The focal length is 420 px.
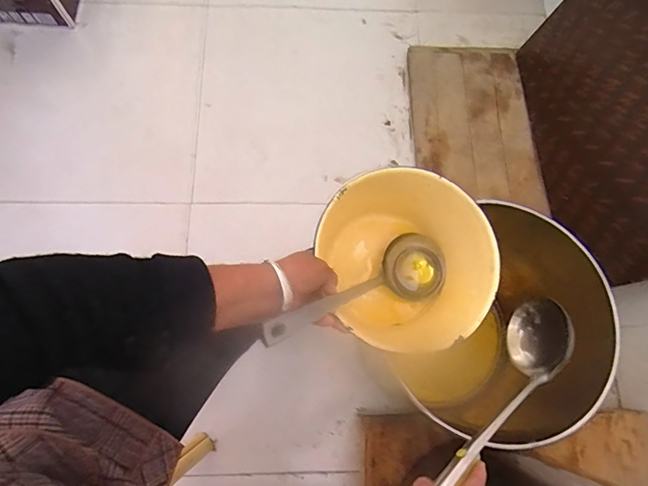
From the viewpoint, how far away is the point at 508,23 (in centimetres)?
120.6

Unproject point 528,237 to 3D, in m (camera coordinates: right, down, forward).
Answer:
(0.333, -0.009, 0.677)

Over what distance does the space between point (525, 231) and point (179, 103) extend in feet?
2.866

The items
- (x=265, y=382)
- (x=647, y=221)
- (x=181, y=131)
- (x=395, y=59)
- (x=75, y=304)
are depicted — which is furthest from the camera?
(x=395, y=59)

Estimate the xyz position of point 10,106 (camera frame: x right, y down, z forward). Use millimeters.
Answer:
(-794, -344, 1051)

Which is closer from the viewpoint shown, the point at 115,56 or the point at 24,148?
the point at 24,148

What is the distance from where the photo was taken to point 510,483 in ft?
1.924

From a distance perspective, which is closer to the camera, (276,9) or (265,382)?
(265,382)

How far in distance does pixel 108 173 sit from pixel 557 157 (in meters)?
1.076

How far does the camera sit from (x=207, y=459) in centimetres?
86.7

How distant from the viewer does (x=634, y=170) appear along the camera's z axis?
0.775 meters

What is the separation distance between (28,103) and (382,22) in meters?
0.975

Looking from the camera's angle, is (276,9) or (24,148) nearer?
(24,148)

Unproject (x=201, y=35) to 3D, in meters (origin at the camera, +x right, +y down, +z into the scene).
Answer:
(-0.332, -0.563, 1.123)

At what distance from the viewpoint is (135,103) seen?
1069mm

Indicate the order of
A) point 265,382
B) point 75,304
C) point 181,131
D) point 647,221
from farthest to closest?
1. point 181,131
2. point 265,382
3. point 647,221
4. point 75,304

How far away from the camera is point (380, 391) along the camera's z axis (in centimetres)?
93.1

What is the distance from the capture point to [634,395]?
85.1 centimetres

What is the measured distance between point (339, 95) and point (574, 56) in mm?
546

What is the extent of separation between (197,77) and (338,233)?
0.761m

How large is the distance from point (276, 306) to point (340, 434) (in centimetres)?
62.5

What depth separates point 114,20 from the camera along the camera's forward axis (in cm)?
116.1

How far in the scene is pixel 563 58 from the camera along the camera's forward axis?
0.989m
